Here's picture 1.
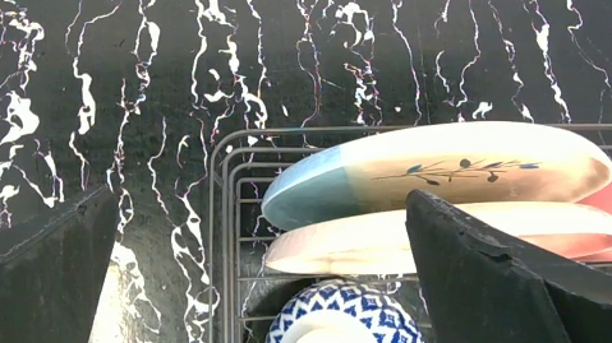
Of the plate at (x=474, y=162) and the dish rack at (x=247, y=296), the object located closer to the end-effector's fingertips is the plate.
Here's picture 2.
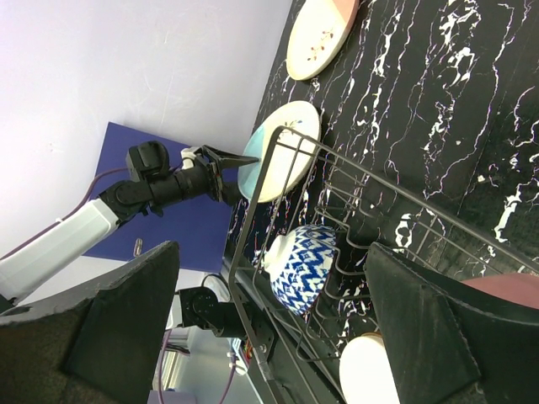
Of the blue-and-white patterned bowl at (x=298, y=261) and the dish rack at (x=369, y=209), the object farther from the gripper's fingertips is the dish rack.
